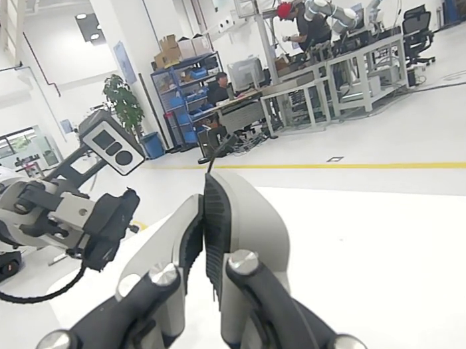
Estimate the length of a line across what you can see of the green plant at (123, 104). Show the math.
True size ≈ 113.8 cm
Opposite edges: (107, 78), (140, 129)
Size in pixels = √((140 − 107)² + (129 − 78)²) = 61 px
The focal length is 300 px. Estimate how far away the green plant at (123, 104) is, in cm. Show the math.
Distance from the camera = focal length × true size / size in pixels = 300 × 113.8 / 61 = 559.7 cm
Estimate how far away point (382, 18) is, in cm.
400.0
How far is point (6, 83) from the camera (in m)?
6.70
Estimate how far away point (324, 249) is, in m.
0.49
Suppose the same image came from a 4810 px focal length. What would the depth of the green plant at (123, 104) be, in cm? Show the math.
Distance from the camera = focal length × true size / size in pixels = 4810 × 113.8 / 61 = 8973.4 cm
